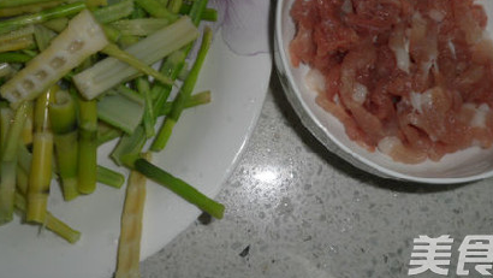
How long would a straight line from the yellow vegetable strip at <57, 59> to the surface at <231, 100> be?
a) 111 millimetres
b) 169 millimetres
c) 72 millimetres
c
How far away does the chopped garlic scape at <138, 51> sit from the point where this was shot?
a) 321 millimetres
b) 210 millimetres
a
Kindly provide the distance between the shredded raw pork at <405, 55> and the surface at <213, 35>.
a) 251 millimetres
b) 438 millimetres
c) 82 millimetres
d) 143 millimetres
c
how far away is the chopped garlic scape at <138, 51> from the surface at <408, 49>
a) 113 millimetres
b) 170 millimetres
a
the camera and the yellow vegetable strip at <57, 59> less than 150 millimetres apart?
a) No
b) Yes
a
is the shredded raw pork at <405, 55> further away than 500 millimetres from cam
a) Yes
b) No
b
